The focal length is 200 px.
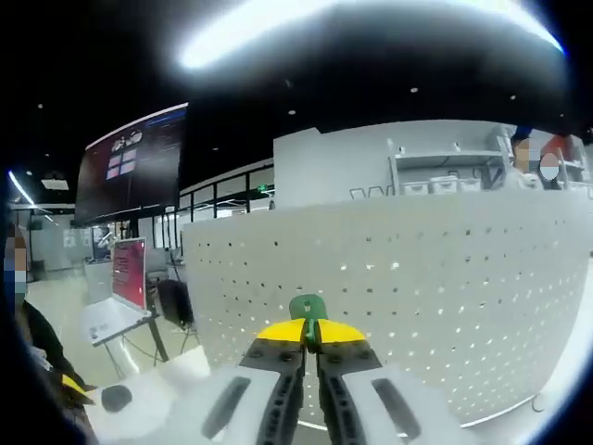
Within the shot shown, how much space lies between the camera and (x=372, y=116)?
7.802 ft

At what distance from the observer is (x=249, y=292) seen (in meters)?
0.241

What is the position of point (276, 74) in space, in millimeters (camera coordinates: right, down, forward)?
(-350, -1681, 1651)

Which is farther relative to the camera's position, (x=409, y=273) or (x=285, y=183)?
(x=285, y=183)

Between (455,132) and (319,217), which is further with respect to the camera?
(455,132)

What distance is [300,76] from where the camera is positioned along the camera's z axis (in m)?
1.707

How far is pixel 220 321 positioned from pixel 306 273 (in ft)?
0.614

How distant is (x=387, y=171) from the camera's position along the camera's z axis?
2423mm

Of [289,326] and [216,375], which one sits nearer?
[216,375]

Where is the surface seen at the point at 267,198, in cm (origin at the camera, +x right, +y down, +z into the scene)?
(-81.0, -56.4, 377.9)

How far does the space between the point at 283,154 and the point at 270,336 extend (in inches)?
120.27

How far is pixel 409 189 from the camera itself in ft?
5.854

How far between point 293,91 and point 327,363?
254.4 centimetres

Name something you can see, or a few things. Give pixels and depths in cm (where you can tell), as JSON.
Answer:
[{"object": "green hook", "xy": [306, 307], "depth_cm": 12.5}, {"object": "pegboard", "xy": [436, 296], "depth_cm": 15.3}, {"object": "laptop", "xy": [115, 296]}]

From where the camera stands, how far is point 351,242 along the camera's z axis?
18.8 cm

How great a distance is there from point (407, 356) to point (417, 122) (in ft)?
9.969

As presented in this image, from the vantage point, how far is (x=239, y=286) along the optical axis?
248mm

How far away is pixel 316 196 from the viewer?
271.0 cm
